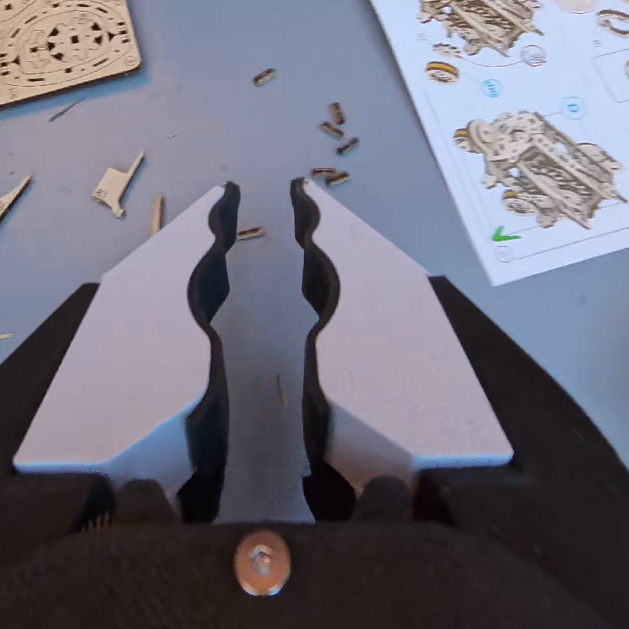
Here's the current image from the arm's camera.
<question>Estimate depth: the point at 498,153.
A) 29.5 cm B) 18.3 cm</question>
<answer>B) 18.3 cm</answer>
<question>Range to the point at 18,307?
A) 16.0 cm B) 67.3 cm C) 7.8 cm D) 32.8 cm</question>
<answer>A) 16.0 cm</answer>
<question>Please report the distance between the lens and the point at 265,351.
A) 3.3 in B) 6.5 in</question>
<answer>B) 6.5 in</answer>
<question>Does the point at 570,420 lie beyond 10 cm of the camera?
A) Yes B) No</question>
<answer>B) No</answer>
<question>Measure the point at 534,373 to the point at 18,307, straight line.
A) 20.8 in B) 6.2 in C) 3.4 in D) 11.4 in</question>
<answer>B) 6.2 in</answer>
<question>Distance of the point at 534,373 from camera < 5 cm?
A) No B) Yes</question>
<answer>A) No</answer>
